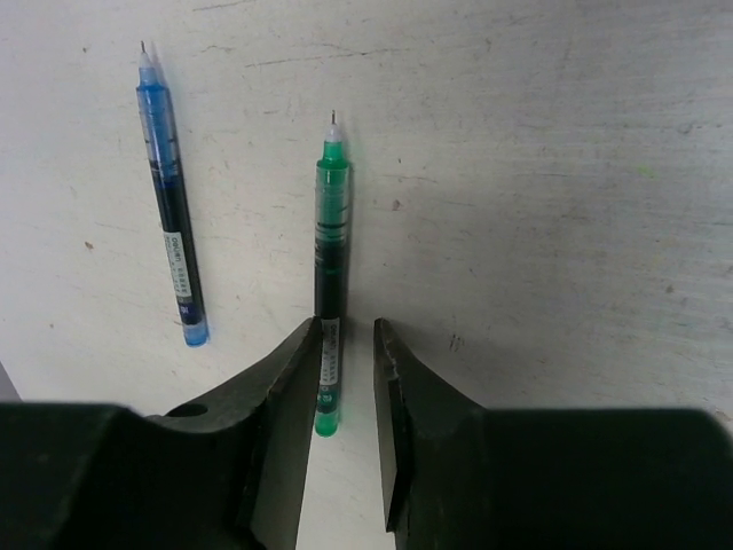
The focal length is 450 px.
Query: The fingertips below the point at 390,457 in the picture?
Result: no
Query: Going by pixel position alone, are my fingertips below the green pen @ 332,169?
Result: yes
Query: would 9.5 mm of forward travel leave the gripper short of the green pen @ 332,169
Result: yes
